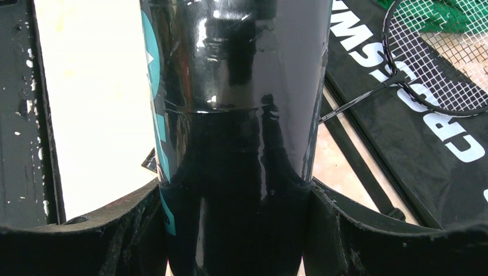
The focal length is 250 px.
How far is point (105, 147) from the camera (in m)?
0.30
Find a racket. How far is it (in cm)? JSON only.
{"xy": [434, 35], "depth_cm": 36.4}
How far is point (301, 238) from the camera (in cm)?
10.3
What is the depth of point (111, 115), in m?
0.31
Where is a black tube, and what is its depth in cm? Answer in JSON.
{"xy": [236, 50], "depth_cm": 6.4}
